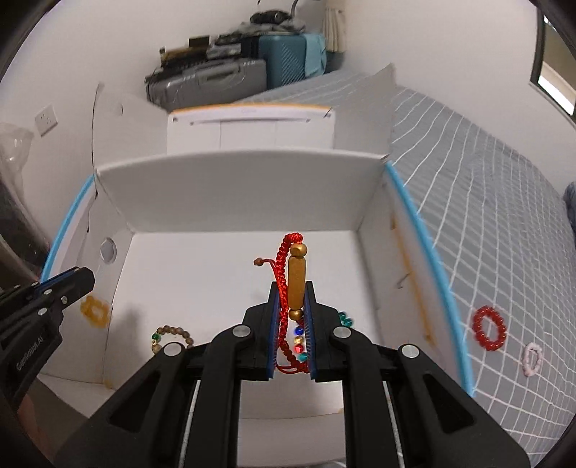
the spot at pixel column 203, row 256 z distance from camera: 0.258 metres
the white box located at column 234, row 202 z distance from camera: 0.243 metres
farther object (the spot at pixel column 376, row 338 | the spot at pixel column 401, row 377): the spot at pixel column 376, row 338
proximity winner the spot at pixel column 175, row 231 vs the spot at pixel column 445, row 279: the spot at pixel column 445, row 279
